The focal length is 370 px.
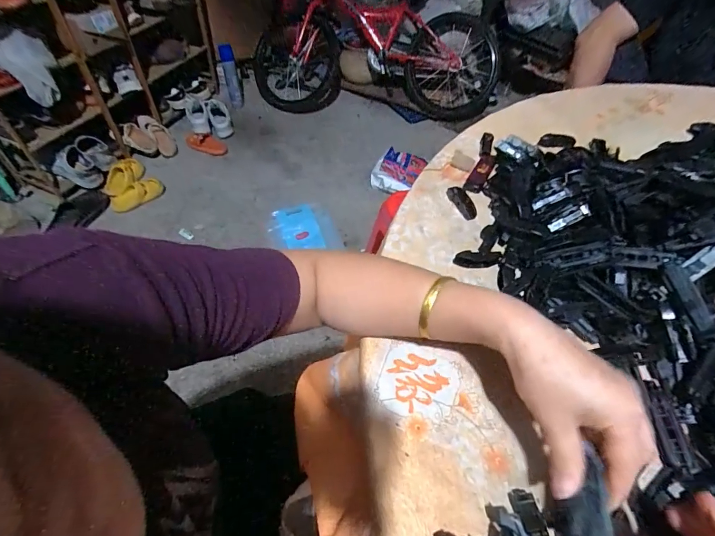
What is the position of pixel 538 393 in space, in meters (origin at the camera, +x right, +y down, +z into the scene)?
(0.121, 0.084, 0.249)

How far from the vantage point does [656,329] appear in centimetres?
34.5

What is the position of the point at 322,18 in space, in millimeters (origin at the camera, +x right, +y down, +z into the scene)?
(-152, -1086, 1620)

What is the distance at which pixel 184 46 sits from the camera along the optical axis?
1.29 meters

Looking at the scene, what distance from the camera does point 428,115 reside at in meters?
1.88

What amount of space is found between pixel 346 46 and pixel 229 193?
0.91 metres

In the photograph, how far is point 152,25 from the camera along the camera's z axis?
1195 millimetres

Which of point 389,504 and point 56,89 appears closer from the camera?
point 389,504

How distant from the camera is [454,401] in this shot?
32.6cm

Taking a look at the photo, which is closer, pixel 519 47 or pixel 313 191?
pixel 313 191

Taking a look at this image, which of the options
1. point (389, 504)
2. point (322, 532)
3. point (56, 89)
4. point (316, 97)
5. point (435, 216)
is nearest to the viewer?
point (389, 504)

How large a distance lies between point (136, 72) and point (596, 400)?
4.559 feet

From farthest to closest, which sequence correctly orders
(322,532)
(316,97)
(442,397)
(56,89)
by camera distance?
(316,97) → (56,89) → (322,532) → (442,397)

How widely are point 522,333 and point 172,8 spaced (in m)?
1.44

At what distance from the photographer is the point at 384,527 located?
0.27 meters

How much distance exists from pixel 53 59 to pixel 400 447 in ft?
4.47

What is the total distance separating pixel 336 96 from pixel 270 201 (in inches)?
26.59

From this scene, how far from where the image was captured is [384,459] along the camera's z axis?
0.30 meters

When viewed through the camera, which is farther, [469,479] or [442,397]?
[442,397]

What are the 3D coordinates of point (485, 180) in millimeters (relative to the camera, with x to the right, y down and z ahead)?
(169, -116, 493)

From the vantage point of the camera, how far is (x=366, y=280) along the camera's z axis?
32.8cm

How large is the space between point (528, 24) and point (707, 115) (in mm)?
1889

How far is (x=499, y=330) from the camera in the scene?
0.26 meters
